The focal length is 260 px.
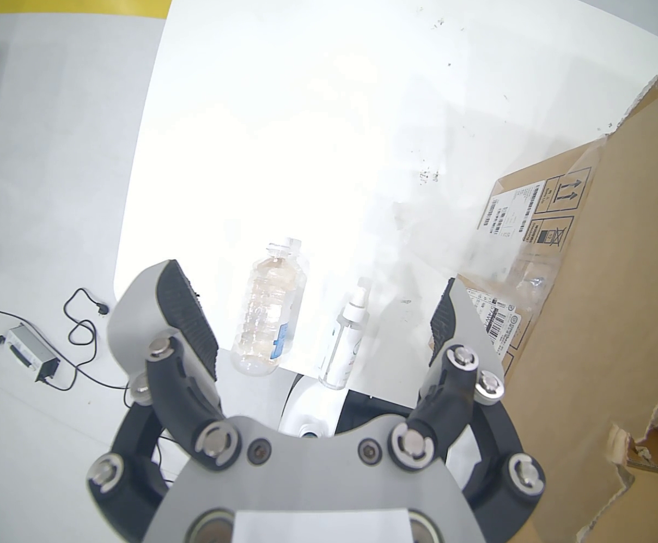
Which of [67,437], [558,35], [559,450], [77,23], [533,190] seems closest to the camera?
[559,450]

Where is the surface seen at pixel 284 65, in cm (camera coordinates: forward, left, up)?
(32.5, 5.8, 26.9)

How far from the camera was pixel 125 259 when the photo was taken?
0.377 m

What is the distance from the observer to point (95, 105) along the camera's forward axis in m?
0.948

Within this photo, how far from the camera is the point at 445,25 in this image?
303 mm

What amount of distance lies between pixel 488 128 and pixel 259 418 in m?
1.175

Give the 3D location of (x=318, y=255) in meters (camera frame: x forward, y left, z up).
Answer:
(0.360, 0.015, 0.023)

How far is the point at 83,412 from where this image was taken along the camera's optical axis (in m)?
1.089

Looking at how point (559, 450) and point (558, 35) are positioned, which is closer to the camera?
point (559, 450)

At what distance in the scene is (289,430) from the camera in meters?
0.699

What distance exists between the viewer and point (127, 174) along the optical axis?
96.9cm

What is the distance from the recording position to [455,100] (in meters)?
0.317

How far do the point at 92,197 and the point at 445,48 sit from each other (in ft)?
4.297

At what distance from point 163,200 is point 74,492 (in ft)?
5.972

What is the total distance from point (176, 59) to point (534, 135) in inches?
19.15

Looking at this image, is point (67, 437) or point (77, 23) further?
point (67, 437)

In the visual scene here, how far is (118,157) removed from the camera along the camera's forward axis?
96.4 cm

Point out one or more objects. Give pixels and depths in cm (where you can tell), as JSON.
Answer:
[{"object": "clear plastic bottle", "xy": [268, 316]}, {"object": "white spray bottle", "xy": [346, 338], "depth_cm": 33.4}]
